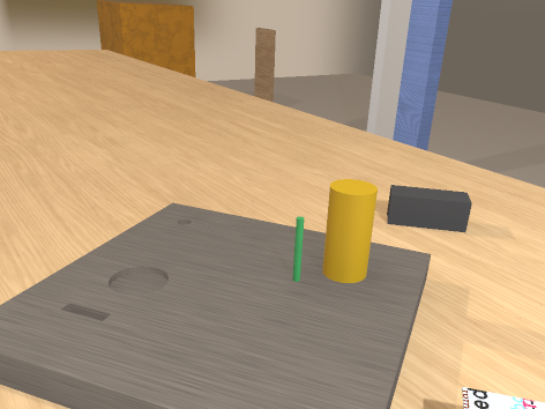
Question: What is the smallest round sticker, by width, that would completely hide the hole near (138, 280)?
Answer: 3.3 centimeters

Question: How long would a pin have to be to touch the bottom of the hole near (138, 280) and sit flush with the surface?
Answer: 0.4 centimeters

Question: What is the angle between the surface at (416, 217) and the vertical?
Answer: 0°

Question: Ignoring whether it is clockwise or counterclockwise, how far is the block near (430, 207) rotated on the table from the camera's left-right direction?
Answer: 11°

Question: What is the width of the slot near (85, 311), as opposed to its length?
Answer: 0.7 centimeters

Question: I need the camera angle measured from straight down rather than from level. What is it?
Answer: 69°

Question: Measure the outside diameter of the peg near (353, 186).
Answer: 2.7 centimeters

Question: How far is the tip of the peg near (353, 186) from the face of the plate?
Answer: 5.4 centimeters

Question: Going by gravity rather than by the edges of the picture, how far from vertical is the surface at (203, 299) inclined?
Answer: 90°

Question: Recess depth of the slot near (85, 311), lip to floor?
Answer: 0.5 centimeters

